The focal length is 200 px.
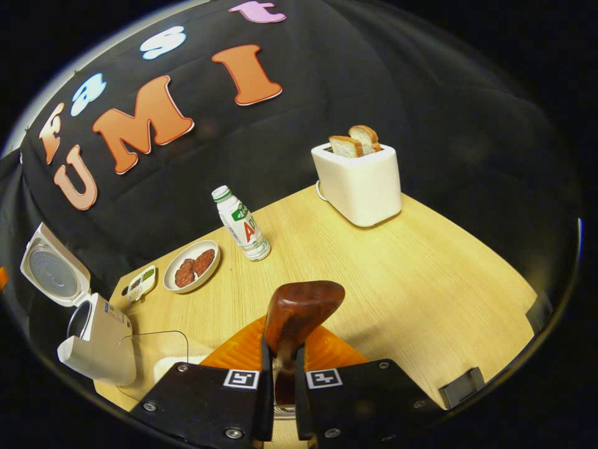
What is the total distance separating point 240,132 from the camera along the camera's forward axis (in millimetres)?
572

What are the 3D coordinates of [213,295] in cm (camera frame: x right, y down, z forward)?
(-18.1, 17.4, 37.9)

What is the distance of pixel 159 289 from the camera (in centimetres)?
46.9

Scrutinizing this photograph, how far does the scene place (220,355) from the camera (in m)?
0.077

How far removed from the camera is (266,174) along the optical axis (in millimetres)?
677

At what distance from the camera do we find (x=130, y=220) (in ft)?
1.931

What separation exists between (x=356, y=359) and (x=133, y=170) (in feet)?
2.666

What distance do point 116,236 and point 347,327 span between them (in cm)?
91.0

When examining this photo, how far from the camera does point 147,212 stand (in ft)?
1.988

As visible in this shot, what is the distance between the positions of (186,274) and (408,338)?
0.521 metres

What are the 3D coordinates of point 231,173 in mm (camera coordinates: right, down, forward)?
(-228, -199, 638)

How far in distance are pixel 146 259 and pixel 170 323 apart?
53.1cm

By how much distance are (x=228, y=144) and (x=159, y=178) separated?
0.281m

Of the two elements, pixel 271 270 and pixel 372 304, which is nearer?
pixel 372 304

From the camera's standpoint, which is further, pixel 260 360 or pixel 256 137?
pixel 256 137

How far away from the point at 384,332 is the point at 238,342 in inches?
7.84

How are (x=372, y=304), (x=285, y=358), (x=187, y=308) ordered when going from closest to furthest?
(x=285, y=358) → (x=372, y=304) → (x=187, y=308)

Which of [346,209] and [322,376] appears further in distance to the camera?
[346,209]

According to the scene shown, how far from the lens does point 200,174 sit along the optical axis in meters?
0.607

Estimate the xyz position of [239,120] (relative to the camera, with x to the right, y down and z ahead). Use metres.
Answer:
(-0.184, -0.387, 0.548)

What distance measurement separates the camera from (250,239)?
397 millimetres

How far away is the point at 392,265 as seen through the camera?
0.963ft

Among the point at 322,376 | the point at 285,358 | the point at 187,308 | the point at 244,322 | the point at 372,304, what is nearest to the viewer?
the point at 322,376
